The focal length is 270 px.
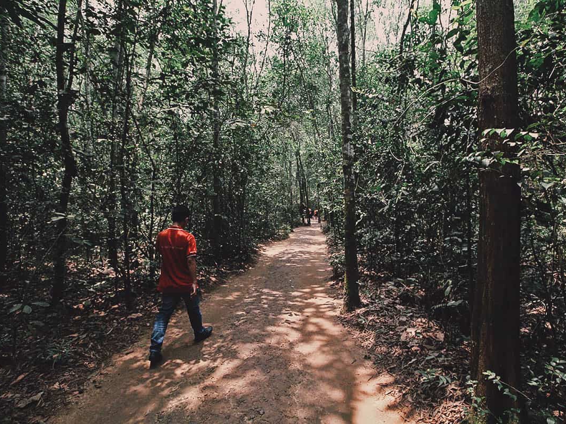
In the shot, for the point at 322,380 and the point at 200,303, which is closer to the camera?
the point at 322,380

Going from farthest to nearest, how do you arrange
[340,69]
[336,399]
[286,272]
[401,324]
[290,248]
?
[290,248] → [286,272] → [340,69] → [401,324] → [336,399]

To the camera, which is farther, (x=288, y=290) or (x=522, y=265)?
(x=288, y=290)

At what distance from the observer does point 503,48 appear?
2.20 meters

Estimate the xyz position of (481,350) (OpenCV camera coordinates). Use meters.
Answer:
(1.79, 1.26, 2.40)

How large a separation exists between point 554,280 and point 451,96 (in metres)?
2.91

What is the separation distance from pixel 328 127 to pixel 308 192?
72.4 feet

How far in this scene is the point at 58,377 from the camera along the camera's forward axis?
3669mm

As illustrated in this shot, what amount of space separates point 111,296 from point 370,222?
661cm

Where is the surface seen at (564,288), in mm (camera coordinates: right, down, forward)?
(2901, 792, 2725)

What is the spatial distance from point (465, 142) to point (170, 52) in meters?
7.09

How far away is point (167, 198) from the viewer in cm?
689

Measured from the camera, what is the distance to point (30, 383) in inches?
136

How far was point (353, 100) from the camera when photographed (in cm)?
843

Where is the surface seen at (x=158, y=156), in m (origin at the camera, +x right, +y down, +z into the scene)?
(-3.26, -1.45, 7.03)

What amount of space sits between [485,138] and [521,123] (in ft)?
2.05

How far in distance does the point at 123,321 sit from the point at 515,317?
6042 millimetres

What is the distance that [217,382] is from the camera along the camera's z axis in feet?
11.7

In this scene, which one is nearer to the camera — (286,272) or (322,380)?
(322,380)

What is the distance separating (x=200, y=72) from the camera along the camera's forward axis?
262 inches

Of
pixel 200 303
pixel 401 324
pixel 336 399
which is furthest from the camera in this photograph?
pixel 200 303

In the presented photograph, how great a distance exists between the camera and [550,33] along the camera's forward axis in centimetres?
263

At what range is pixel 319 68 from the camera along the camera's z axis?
20001 mm
